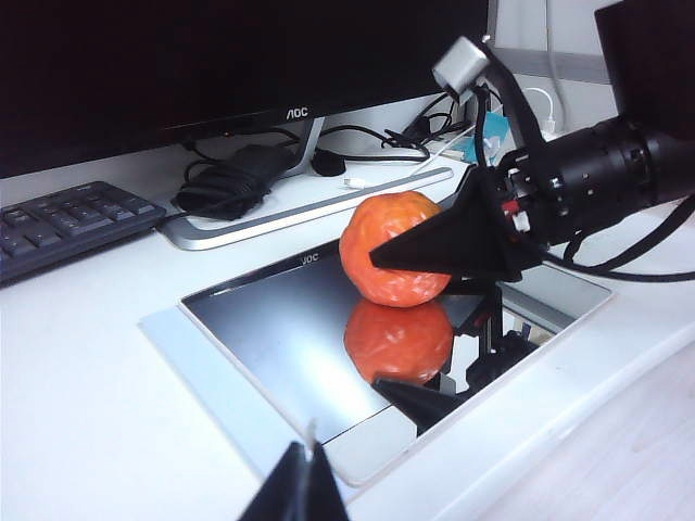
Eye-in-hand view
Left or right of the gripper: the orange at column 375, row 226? right
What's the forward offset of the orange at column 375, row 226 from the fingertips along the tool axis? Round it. 21 centimeters
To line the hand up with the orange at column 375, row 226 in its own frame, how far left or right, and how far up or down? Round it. 2 centimeters right, 5 centimeters down
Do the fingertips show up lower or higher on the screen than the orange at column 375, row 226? lower
